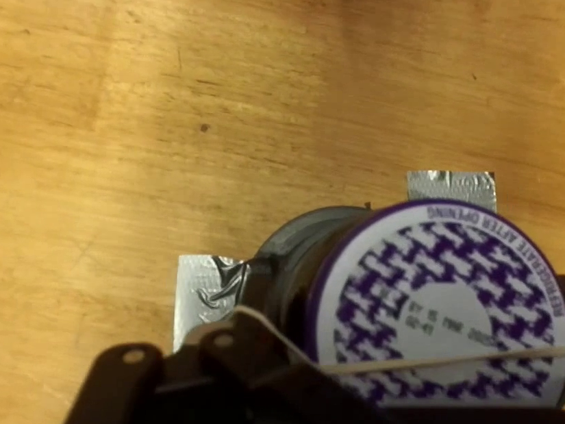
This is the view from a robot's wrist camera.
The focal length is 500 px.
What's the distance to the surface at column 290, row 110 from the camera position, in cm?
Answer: 26.6 centimeters, roughly.
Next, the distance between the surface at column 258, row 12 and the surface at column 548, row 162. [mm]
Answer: Around 179 millimeters, point to point.
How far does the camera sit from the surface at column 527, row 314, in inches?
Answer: It's roughly 4.6 inches from the lens.
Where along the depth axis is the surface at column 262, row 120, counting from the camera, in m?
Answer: About 0.264 meters from the camera.
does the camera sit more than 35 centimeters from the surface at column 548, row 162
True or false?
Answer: false
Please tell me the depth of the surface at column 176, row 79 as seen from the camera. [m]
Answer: I'd estimate 0.264 meters.
